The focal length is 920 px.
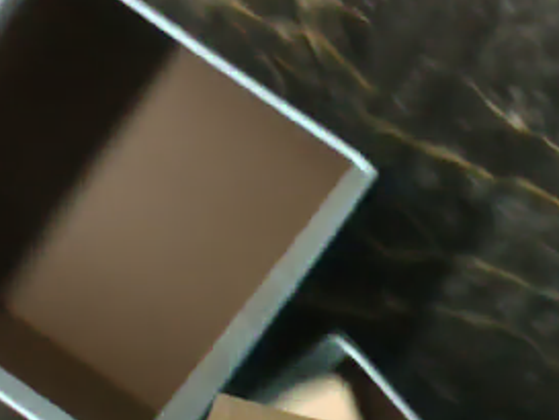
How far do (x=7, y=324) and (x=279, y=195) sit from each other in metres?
0.130

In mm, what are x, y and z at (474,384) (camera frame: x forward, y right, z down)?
(391, 83, 74)

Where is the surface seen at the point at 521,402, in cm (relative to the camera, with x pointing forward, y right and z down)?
(38.9, 10.3, 8.2)

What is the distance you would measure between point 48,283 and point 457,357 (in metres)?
0.180

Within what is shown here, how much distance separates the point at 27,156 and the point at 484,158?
0.638ft

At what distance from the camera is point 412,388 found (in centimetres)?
39.3

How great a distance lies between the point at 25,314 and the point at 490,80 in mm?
223

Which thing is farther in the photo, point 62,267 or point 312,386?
point 62,267

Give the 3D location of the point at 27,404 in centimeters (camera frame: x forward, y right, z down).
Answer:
(34.3, -9.3, 7.2)

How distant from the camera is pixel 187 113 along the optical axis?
0.396m

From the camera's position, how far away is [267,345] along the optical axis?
1.306 ft

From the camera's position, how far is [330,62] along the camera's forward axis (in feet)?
1.283

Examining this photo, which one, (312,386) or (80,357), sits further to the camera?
(80,357)

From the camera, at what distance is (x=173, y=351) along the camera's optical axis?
0.400 m

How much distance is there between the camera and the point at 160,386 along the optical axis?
0.402m

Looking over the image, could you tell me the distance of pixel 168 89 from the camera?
396 millimetres

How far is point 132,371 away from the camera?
402 mm

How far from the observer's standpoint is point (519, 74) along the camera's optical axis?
384 mm

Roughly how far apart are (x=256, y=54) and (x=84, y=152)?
0.085 m

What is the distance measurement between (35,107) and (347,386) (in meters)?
0.177
